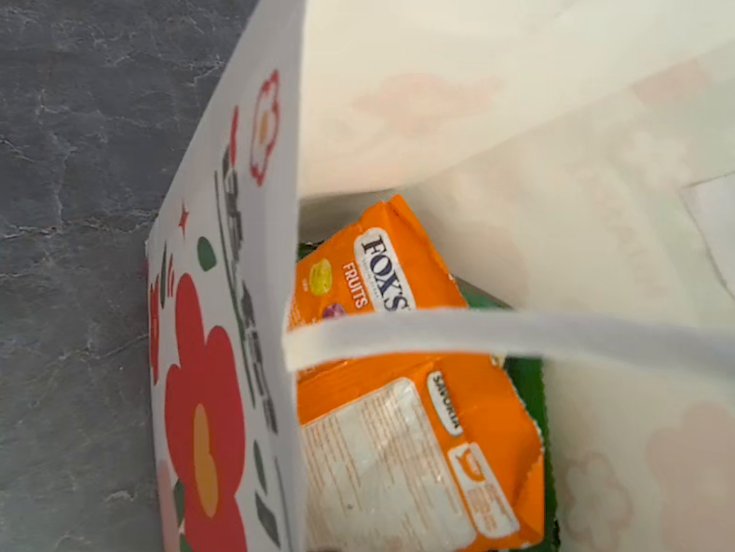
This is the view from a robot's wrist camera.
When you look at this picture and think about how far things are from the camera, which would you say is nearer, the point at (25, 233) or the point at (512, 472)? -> The point at (512, 472).
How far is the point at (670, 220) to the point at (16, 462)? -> Around 279 mm.
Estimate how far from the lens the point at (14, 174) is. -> Around 295 mm.
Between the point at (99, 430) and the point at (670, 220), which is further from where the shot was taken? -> The point at (99, 430).
